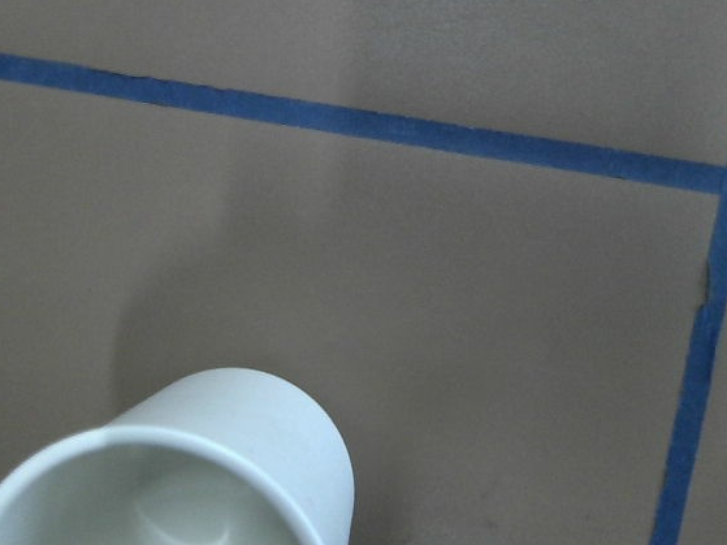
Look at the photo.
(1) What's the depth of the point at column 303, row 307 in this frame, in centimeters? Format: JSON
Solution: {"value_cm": 22.4}
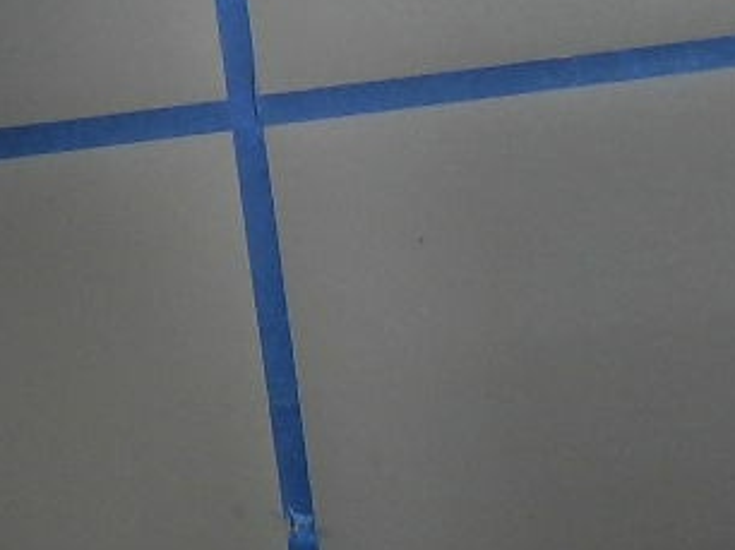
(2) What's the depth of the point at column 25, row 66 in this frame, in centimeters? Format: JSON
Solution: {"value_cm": 33.0}
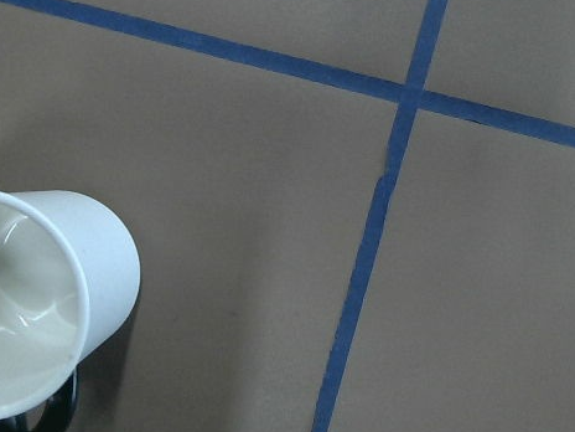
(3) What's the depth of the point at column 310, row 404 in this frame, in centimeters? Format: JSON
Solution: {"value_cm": 31.8}
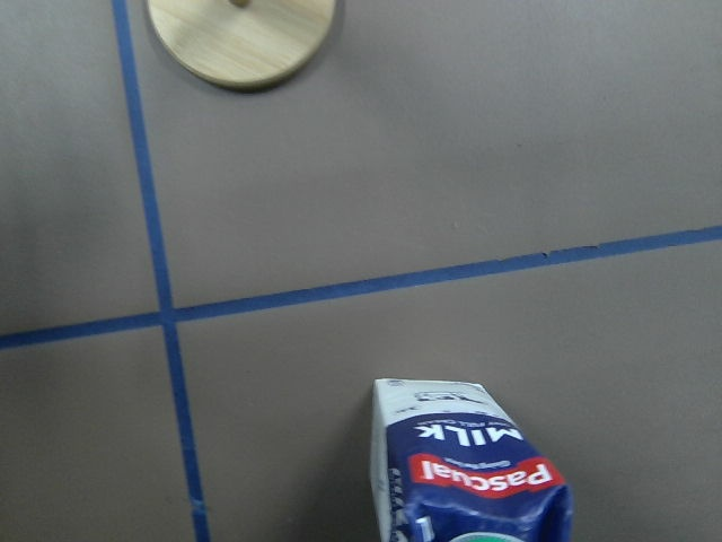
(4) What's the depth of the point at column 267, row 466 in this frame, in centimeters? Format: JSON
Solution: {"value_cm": 36.5}
